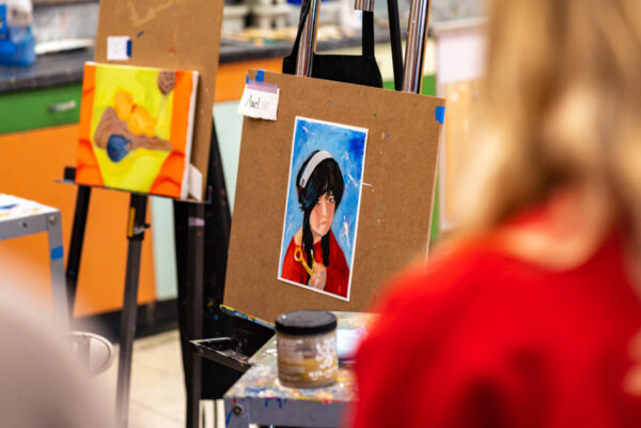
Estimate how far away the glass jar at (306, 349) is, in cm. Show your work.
Endpoints: (306, 310), (306, 388)
True span ≈ 11.3 cm
Apparent span = 388 - 310 = 78 px
Focal length ≈ 1790 px
Distance from the camera = focal length × true span / apparent span = 1790 × 11.3 / 78 = 259.3 cm
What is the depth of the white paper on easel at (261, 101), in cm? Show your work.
Endpoints: (241, 98), (278, 103)
True span ≈ 6.4 cm
Apparent span = √((278 - 241)² + (103 - 98)²) = 37 px
Distance from the camera = focal length × true span / apparent span = 1790 × 6.4 / 37 = 309.6 cm
